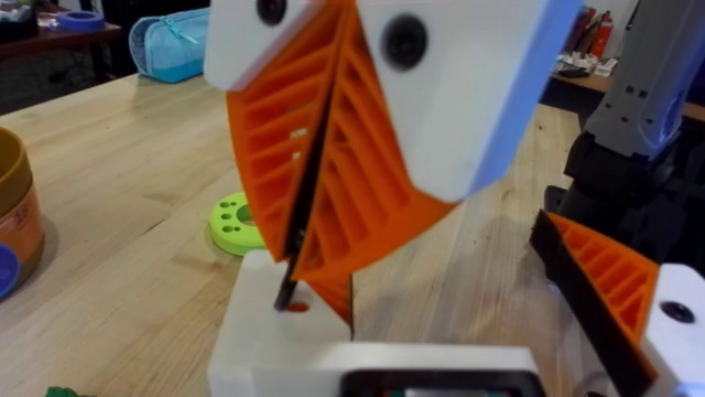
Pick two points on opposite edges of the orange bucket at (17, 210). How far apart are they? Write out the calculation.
Physical size ≈ 11.3 cm
Opposite edges: (22, 141), (22, 282)
Apparent size = 282 - 141 = 141 px
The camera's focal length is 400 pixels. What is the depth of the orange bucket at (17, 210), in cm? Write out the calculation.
Depth = focal length * physical size / apparent size = 400 * 11.3 / 141 = 32.1 cm
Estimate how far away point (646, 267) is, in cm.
18.8
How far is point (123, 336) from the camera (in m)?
0.304
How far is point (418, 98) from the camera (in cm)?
8.7
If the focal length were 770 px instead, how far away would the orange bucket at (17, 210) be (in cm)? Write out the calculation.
Depth = focal length * physical size / apparent size = 770 * 11.3 / 141 = 61.7 cm
